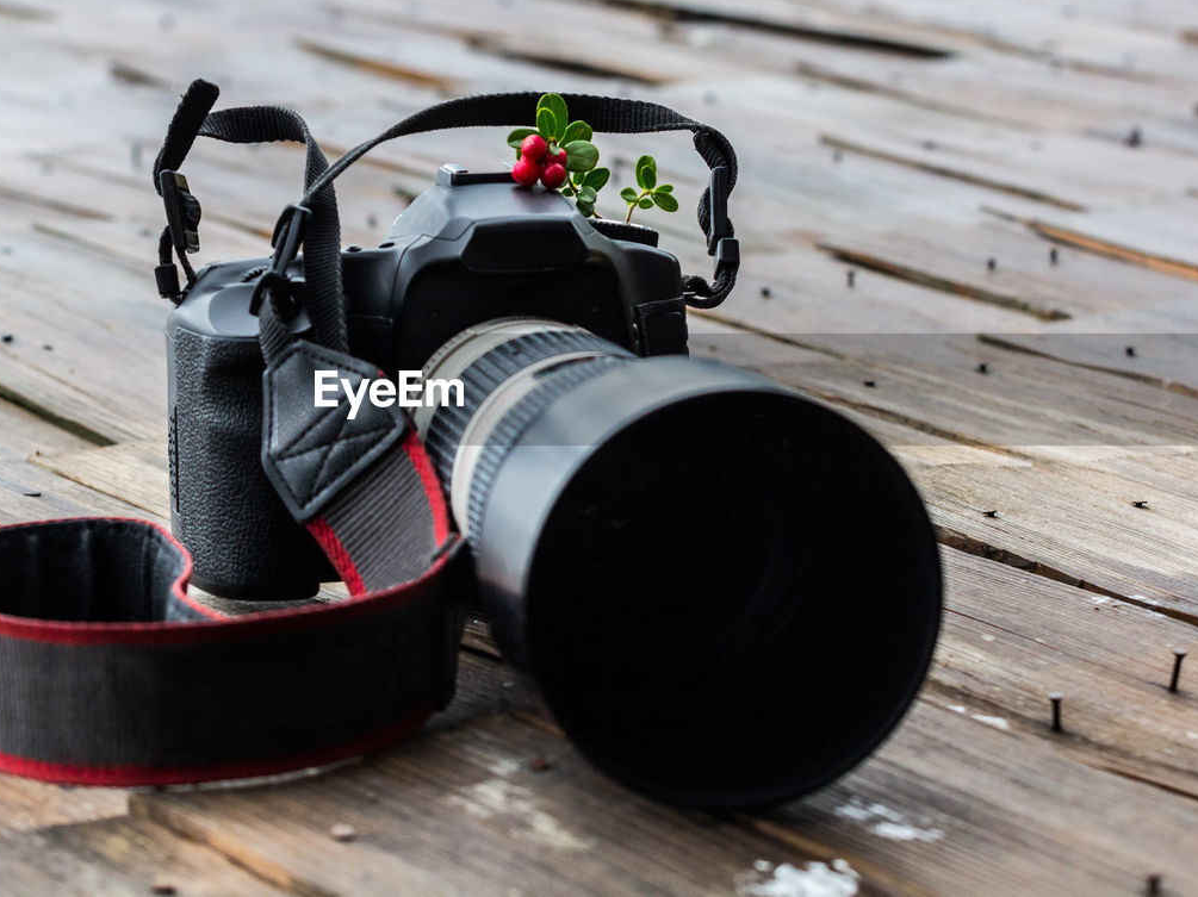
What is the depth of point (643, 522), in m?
0.93
